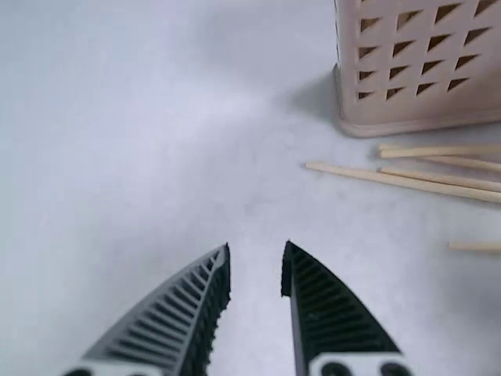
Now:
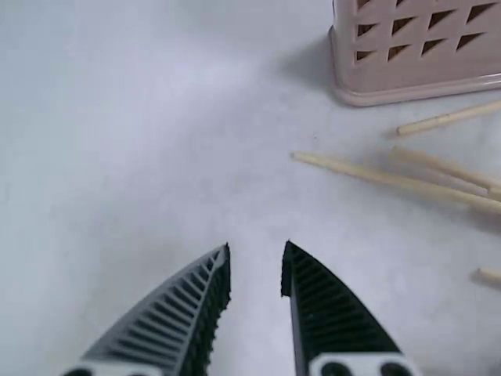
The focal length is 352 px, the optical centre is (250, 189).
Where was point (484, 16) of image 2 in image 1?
[470, 64]
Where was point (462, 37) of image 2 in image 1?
[451, 81]
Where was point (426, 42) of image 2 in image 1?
[419, 85]
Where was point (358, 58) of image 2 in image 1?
[359, 97]
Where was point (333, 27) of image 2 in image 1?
[337, 64]
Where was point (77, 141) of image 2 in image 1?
[103, 165]
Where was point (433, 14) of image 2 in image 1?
[425, 63]
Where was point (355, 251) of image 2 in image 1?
[359, 269]
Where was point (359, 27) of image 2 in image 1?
[360, 73]
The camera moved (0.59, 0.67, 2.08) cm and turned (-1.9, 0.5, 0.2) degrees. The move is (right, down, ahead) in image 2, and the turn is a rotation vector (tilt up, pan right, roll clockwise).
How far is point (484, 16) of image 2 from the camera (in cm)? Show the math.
Same point in image 1: (470, 64)
Lens distortion: small
Corrected for the turn = (470, 64) rotated by (1.9, -0.5, -0.2) degrees = (468, 51)
Disparity in y = 51 - 16 = 35 px
Pixels from centre = 51 - 189 = -138 px
Depth = (focal length * move down - pixels from centre * move ahead) / disparity = (352 * 0.67 - (-138) * 2.08) / 35 = (235.84 - (-287.04)) / 35 = 522.88 / 35 = 14.9 cm
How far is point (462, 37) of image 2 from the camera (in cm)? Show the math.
Same point in image 1: (451, 81)
Lens distortion: small
Corrected for the turn = (451, 81) rotated by (1.9, -0.5, -0.2) degrees = (449, 68)
Disparity in y = 68 - 37 = 31 px
Pixels from centre = 68 - 189 = -121 px
Depth = (focal length * move down - pixels from centre * move ahead) / disparity = (352 * 0.67 - (-121) * 2.08) / 31 = (235.84 - (-251.68)) / 31 = 487.52 / 31 = 15.7 cm
